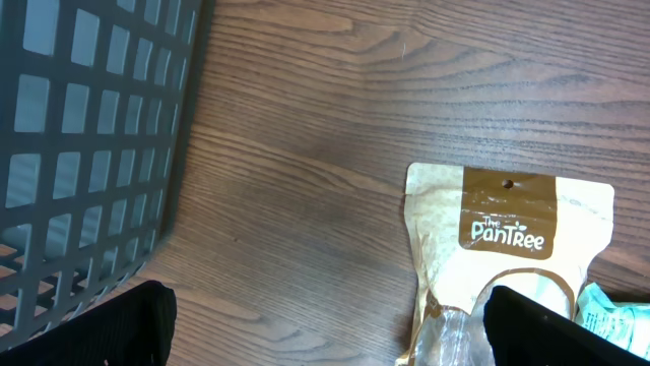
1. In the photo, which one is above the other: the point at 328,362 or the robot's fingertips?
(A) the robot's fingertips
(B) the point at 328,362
(A)
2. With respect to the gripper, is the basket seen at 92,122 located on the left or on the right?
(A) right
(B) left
(B)
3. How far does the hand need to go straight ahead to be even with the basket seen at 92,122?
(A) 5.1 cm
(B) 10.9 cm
(B)
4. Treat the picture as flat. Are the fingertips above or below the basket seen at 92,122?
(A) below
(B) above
(A)
